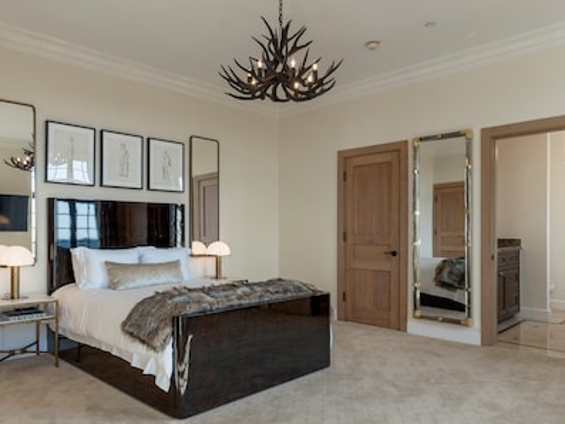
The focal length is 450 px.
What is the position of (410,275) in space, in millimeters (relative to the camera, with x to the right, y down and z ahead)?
(1481, 750, 5379)

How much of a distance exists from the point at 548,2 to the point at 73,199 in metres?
4.64

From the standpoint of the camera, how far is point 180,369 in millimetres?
2791

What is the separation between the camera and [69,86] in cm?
454

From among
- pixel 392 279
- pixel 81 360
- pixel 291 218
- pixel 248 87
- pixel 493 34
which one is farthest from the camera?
pixel 291 218

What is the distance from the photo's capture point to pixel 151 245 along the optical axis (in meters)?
5.09

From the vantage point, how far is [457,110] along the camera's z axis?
5125 millimetres

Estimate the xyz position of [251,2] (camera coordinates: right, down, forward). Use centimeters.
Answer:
(-27, -172, 376)

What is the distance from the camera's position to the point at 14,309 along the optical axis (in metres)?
3.87

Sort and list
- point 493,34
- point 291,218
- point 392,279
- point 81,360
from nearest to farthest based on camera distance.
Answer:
point 81,360 → point 493,34 → point 392,279 → point 291,218

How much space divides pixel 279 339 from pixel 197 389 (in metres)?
0.83

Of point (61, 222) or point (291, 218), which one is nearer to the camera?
point (61, 222)

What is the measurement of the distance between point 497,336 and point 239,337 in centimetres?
340

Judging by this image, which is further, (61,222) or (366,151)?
(366,151)

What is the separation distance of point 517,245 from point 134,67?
18.7ft

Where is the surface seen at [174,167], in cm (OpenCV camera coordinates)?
(-134, -54, 545)

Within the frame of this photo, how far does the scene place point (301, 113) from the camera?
21.7 ft

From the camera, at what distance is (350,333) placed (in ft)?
17.3

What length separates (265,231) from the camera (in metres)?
6.61

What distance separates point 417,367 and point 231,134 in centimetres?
379

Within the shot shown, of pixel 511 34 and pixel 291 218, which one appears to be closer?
pixel 511 34

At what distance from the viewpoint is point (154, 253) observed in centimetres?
476

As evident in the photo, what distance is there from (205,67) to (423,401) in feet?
13.3
